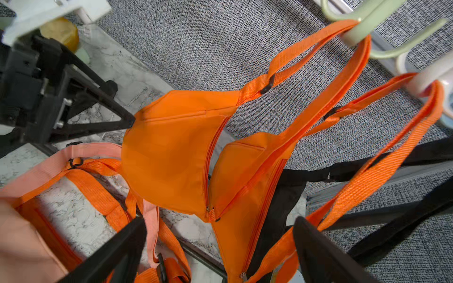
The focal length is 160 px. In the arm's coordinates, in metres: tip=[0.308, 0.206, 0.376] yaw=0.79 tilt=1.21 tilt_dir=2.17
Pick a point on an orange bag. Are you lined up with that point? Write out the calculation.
Orange bag: at (171, 152)
Going straight down, the gripper lands at: (148, 264)
Offset right in the picture ≈ -0.030 m (measured parallel to the ground, though from here the point appears right of the landing spot)
Offset up in the picture ≈ 0.107 m
Picture right, in the arm's axes = (cos(yaw), sin(yaw)) = (cos(0.79), sin(0.79)) = (0.704, 0.710)
Picture up, in the arm's axes = (-sin(yaw), cos(yaw)) = (-0.710, 0.704)
Move = offset right × picture right + offset up × picture up = -0.030 × (0.704, 0.710) + 0.107 × (-0.710, 0.704) = (-0.097, 0.054) m
Target = tip + move = (0.308, 0.206) + (-0.097, 0.054) = (0.211, 0.260) m
Distance to move = √((-0.097)² + 0.054²) = 0.111 m
Lined up (within 0.02 m)? 0.111 ≥ 0.02, so no
